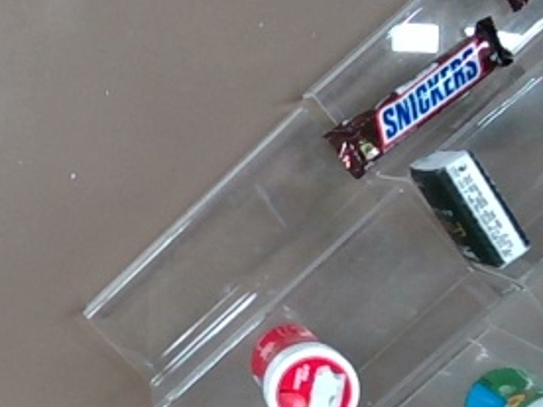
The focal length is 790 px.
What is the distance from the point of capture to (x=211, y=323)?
0.598 meters

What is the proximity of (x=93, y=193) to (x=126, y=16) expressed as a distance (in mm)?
134

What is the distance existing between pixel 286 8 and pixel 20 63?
0.661 feet

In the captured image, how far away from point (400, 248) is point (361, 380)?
0.106 m

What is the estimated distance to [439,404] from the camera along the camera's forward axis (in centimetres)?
53.7

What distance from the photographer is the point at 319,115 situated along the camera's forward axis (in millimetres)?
601

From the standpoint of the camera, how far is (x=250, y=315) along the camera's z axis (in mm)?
594

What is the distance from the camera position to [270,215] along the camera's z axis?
60.4cm

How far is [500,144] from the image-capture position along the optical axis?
62.7 cm

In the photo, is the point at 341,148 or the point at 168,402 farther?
the point at 168,402

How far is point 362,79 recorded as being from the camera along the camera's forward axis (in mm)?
606

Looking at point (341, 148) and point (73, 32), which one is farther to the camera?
point (73, 32)

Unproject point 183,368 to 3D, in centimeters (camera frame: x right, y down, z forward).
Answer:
(-6.6, 12.7, 59.0)

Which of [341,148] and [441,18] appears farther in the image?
[441,18]

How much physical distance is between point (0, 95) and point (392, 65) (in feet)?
0.955

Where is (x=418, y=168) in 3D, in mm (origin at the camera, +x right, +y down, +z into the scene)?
(87, -20, 497)

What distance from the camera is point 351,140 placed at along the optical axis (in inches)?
21.06

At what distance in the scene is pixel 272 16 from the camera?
0.603 meters

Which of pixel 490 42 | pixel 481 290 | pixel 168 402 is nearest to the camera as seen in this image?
pixel 490 42

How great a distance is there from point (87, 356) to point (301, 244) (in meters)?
0.188

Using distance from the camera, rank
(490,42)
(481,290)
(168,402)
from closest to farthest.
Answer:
(490,42), (168,402), (481,290)

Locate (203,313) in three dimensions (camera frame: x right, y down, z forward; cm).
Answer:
(-5.2, 8.5, 60.0)

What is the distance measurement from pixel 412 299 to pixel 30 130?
0.321m
